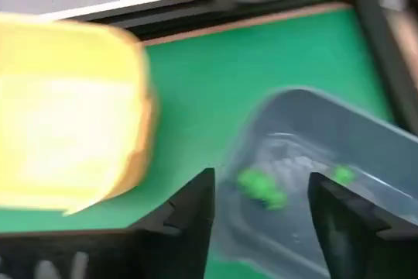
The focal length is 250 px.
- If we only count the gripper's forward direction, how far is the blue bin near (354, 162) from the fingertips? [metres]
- 0.083 m
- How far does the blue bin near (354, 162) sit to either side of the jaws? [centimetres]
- 7.8 cm to the right
